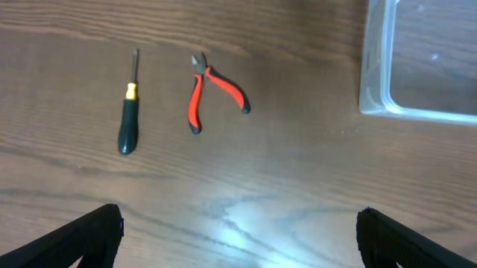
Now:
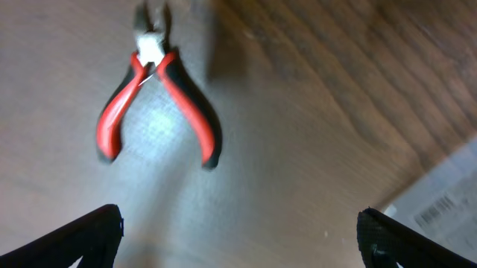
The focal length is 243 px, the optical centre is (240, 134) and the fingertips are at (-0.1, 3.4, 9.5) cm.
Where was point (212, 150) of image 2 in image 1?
[243, 102]
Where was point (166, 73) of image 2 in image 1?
[210, 73]
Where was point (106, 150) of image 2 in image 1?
[194, 124]
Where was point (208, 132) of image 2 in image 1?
[236, 90]
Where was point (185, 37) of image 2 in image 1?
[213, 60]
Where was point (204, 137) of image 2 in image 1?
[236, 93]
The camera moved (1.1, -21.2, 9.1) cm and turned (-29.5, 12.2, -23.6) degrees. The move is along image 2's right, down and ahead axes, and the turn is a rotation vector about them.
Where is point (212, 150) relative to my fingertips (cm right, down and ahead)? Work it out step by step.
Match in image 1: (243, 102)
Lens distortion: small
Without the rotation = (243, 102) rotated by (29.5, -12.2, 23.6) degrees = (232, -54)
Disparity in y = -54 - 150 = -204 px
Pixels from centre = -54 - 134 = -188 px
Depth = (focal length * move down - pixels from centre * move ahead) / disparity = (243 * (-21.2) - (-188) * 9.1) / (-204) = (-5151.6 - (-1710.8)) / (-204) = -3440.8 / (-204) = 16.9 cm
Right of the camera = (x - centre x) * depth / focal length = (212 - 240) * 16.9 / 243 = -1.9 cm
Down from the camera = (y - centre y) * depth / focal length = (150 - 134) * 16.9 / 243 = 1.1 cm
From the fingertips = (right, down, depth) - fingertips = (-1.9, 1.1, 16.9) - (-0.1, 3.4, 9.5) = (-1.8, -2.3, 7.4) cm
Is that point where the fingertips would close? no
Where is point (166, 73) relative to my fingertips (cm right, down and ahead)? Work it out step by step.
Match in image 1: (210, 73)
Lens distortion: small
Without the rotation = (210, 73) rotated by (29.5, -12.2, 23.6) degrees = (207, -126)
Disparity in y = -126 - 73 = -199 px
Pixels from centre = -126 - 134 = -260 px
Depth = (focal length * move down - pixels from centre * move ahead) / disparity = (243 * (-21.2) - (-260) * 9.1) / (-199) = (-5151.6 - (-2366)) / (-199) = -2785.6 / (-199) = 14.0 cm
Right of the camera = (x - centre x) * depth / focal length = (166 - 240) * 14.0 / 243 = -4.3 cm
Down from the camera = (y - centre y) * depth / focal length = (73 - 134) * 14.0 / 243 = -3.5 cm
From the fingertips = (right, down, depth) - fingertips = (-4.3, -3.5, 14.0) - (-0.1, 3.4, 9.5) = (-4.2, -6.9, 4.5) cm
Is that point where the fingertips would close? no
